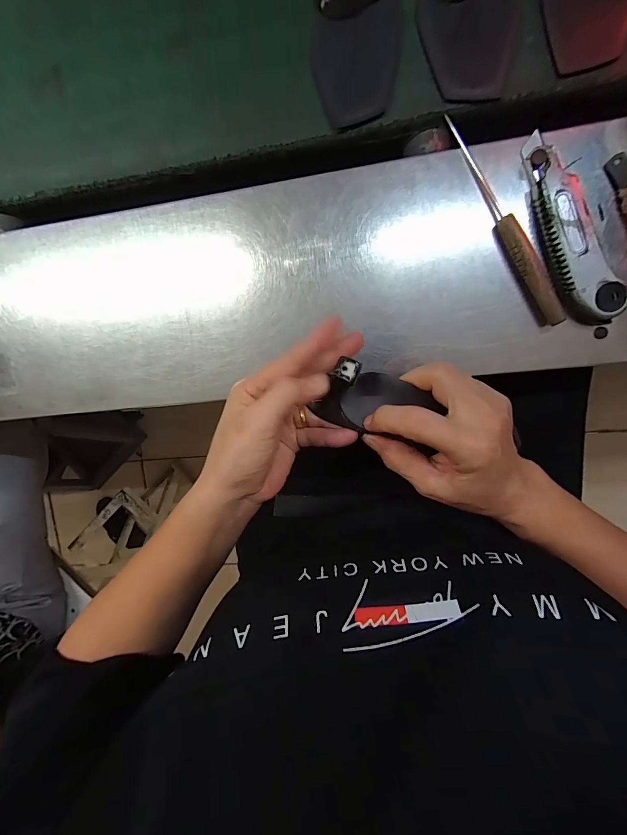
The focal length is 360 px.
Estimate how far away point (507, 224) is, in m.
0.302
